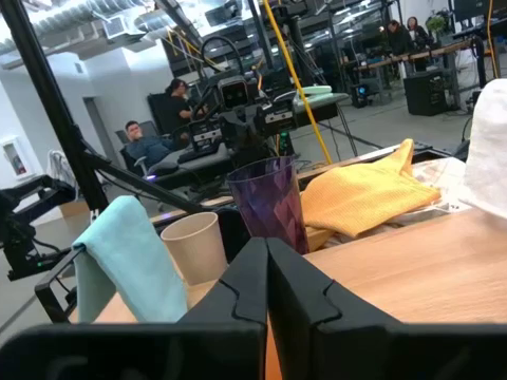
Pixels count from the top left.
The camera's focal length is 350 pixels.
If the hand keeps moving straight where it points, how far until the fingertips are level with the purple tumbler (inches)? 11.3 in
